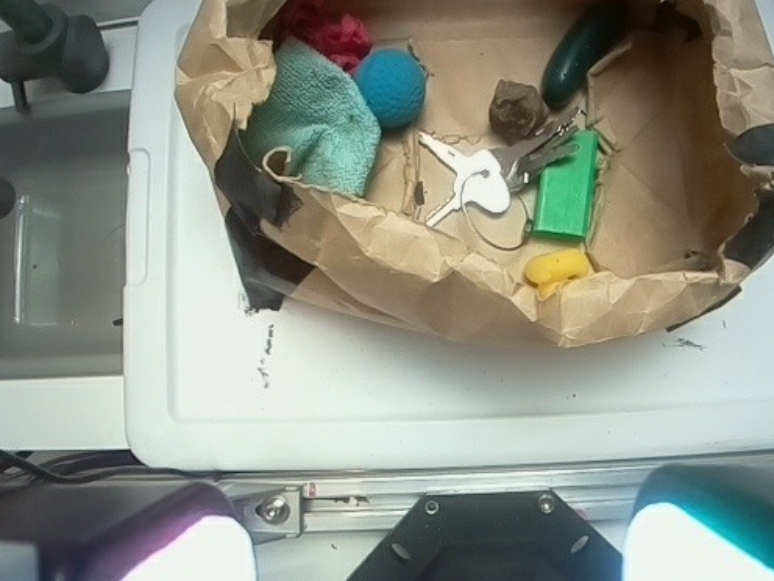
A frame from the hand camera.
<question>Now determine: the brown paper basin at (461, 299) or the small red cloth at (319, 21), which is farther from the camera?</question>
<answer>It would be the small red cloth.</answer>
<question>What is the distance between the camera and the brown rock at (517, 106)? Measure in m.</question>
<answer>That's 0.274 metres.</answer>
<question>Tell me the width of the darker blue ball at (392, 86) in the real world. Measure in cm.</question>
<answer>roughly 3.6 centimetres</answer>
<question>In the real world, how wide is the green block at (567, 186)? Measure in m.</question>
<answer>That'd be about 0.032 metres.</answer>
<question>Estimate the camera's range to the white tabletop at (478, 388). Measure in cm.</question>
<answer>That's 28.8 centimetres.</answer>
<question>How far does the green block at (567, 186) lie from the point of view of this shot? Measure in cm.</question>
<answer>28.4 centimetres.</answer>
